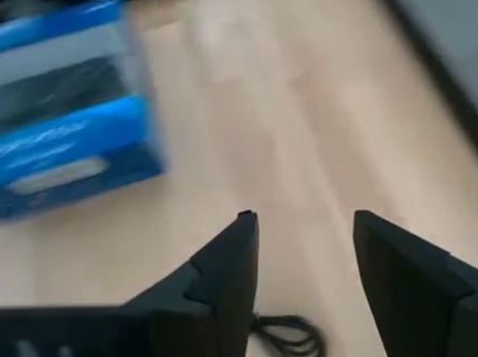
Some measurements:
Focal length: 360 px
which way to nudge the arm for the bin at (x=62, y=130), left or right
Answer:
Left
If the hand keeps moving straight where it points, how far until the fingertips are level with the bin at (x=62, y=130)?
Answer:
195 millimetres
